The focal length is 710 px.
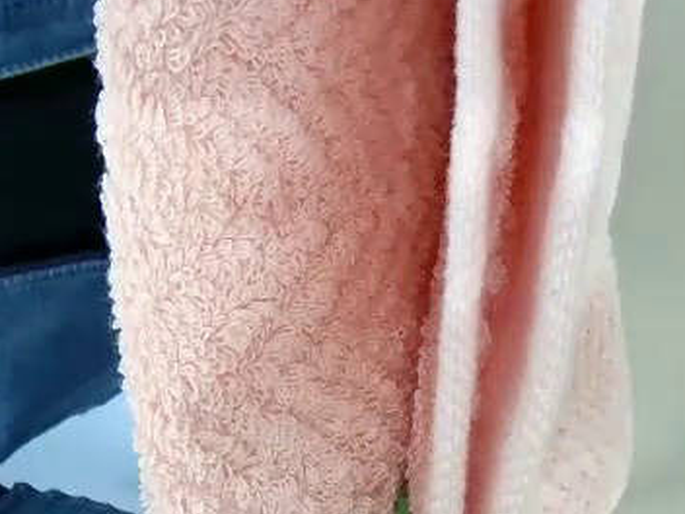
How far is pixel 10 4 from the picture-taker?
383 mm

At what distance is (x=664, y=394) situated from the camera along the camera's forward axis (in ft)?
1.58

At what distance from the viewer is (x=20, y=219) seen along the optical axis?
1.357 feet

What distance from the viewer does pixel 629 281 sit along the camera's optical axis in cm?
48.4

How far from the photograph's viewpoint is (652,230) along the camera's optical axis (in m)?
0.47

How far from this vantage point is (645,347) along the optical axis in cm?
48.4

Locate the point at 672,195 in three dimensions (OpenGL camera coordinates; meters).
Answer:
(0.230, 0.048, -0.460)

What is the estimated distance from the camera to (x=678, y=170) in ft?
1.50

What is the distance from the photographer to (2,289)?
0.41 m

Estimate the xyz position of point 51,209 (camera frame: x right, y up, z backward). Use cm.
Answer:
(-18.8, 3.4, -43.0)

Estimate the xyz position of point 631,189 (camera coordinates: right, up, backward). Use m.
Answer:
(0.204, 0.051, -0.474)

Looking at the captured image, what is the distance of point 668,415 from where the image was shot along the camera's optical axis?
480 millimetres
